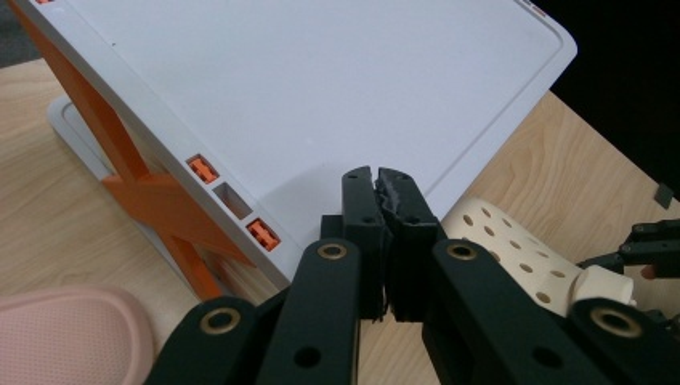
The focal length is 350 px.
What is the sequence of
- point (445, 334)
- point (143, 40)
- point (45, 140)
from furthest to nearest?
point (45, 140) > point (143, 40) > point (445, 334)

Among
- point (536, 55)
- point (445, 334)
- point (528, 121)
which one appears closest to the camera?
point (445, 334)

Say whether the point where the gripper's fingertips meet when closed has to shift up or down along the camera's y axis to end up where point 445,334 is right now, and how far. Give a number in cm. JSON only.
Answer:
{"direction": "down", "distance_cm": 2.8}

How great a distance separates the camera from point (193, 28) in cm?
13.0

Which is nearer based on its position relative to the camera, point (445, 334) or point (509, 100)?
point (445, 334)

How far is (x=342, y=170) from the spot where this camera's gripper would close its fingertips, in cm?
1.6

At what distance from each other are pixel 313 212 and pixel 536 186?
15.04 inches

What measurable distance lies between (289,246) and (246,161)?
3.2 centimetres

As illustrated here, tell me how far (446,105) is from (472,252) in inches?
3.88

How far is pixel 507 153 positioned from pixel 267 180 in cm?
38.7

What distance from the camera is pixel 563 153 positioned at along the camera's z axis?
457mm

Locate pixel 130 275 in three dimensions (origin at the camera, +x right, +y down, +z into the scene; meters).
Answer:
(-0.143, 0.056, 0.236)

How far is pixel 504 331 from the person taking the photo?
0.169 feet

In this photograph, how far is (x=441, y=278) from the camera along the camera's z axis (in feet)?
0.22

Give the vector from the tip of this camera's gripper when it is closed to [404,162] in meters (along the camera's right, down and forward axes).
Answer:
(0.014, -0.013, 0.019)

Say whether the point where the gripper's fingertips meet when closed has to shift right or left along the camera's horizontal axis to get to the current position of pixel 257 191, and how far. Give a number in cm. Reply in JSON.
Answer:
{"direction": "left", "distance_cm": 3.5}

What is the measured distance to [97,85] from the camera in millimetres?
112

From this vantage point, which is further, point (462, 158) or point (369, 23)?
point (369, 23)

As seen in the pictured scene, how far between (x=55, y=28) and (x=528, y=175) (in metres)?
0.44

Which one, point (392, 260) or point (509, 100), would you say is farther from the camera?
point (509, 100)

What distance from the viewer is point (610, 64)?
0.60 m

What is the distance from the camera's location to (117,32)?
4.66 inches

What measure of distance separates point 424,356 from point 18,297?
0.26 metres

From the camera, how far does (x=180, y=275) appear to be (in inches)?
9.49

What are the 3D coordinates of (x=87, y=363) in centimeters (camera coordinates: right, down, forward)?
(-13.9, 9.4, 18.9)

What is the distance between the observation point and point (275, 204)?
0.11 m

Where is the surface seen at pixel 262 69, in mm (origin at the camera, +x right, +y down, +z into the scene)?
(-29, -46, 131)
